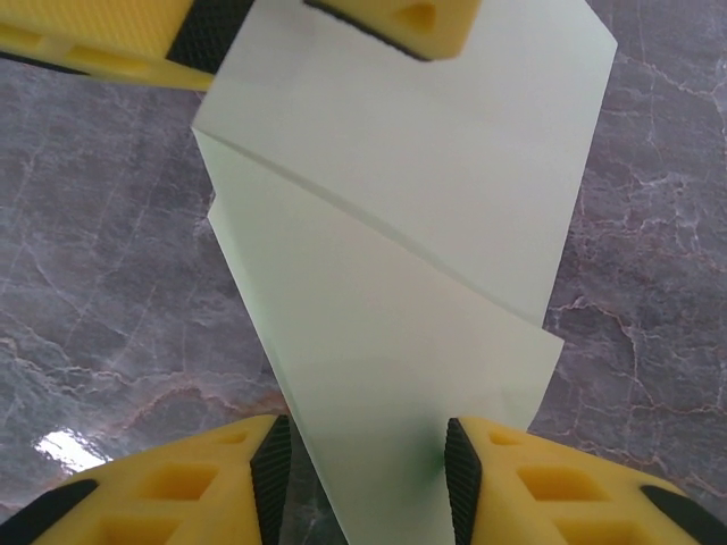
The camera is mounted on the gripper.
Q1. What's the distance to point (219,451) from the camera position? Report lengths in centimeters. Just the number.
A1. 7.3

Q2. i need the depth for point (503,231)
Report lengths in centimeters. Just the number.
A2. 12.1

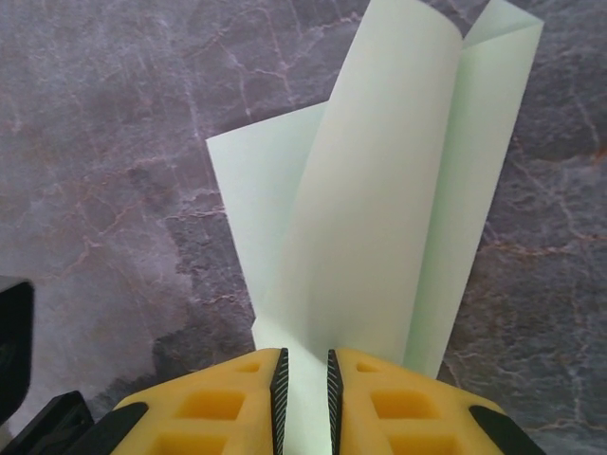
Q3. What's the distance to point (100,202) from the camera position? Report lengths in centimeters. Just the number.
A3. 15.1

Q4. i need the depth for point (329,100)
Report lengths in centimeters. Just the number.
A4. 9.0

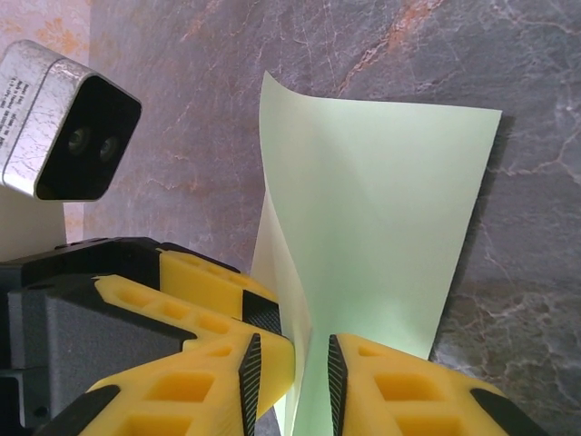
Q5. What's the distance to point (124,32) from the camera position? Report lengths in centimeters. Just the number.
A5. 35.5

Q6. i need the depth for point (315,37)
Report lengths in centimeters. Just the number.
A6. 13.7

